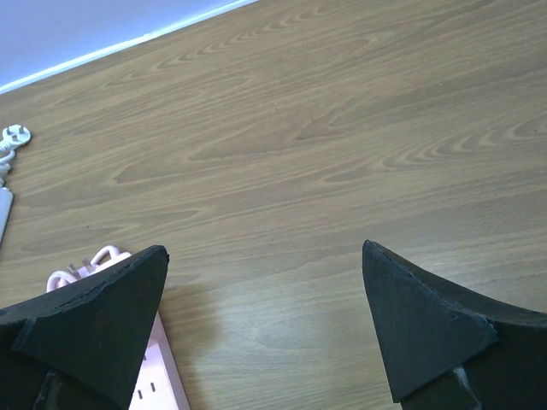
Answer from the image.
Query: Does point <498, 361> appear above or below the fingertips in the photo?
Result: In the photo, point <498, 361> is below the fingertips.
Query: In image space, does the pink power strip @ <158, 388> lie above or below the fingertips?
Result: The pink power strip @ <158, 388> appears below the fingertips in the picture.
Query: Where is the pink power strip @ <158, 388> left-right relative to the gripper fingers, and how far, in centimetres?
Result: Probably 9.6 centimetres left.
